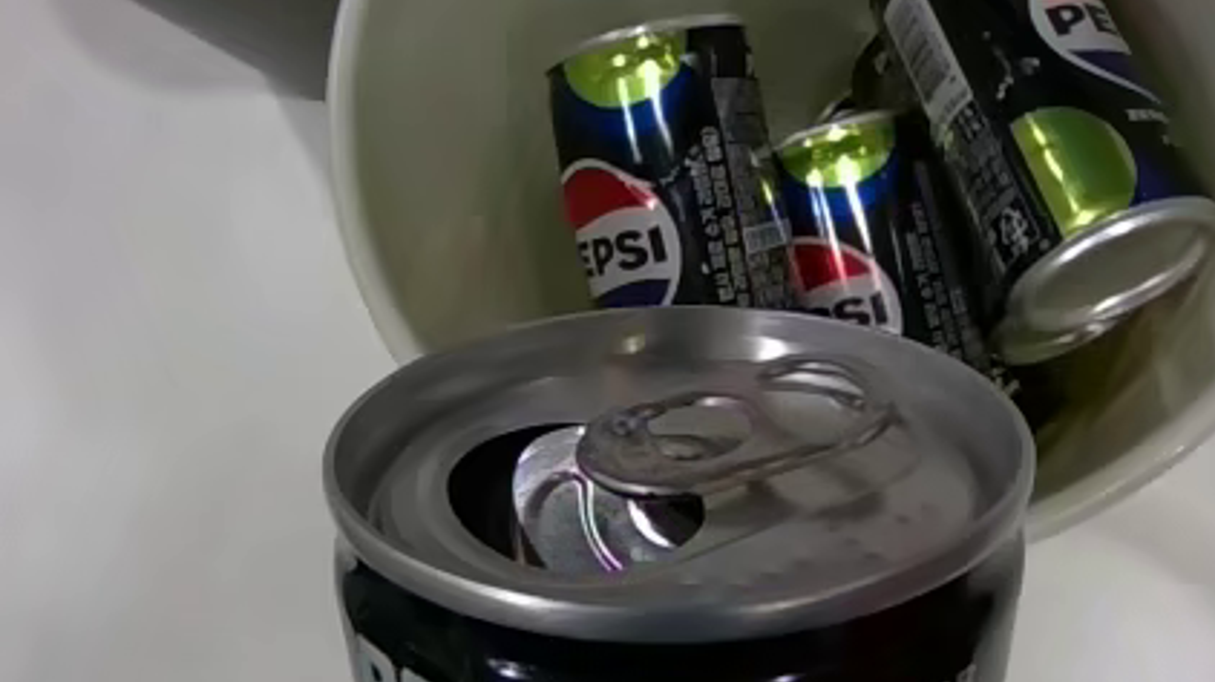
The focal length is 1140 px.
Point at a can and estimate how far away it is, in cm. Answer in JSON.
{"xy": [1078, 191], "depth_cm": 25.3}
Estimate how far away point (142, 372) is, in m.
0.512
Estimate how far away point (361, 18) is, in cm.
23.9
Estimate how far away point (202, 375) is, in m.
0.504
